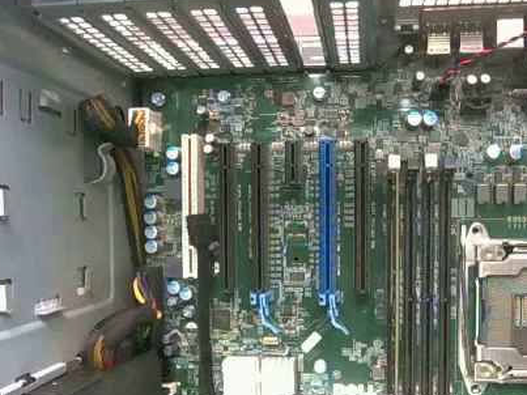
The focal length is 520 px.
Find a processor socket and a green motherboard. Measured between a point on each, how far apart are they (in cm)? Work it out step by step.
Processor socket: pixel (525, 288), depth: about 29.7 cm
Green motherboard: pixel (358, 177), depth: about 30.2 cm
Gap across the image: about 11.6 cm
Depth gap = 30.2 - 29.7 = 0.5 cm
Total distance = sqrt(gap across the image^2 + depth gap^2) = sqrt(11.6^2 + 0.5^2) = 11.6 cm
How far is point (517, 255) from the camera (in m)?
0.296
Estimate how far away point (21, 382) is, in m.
0.214
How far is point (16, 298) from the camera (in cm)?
21.4
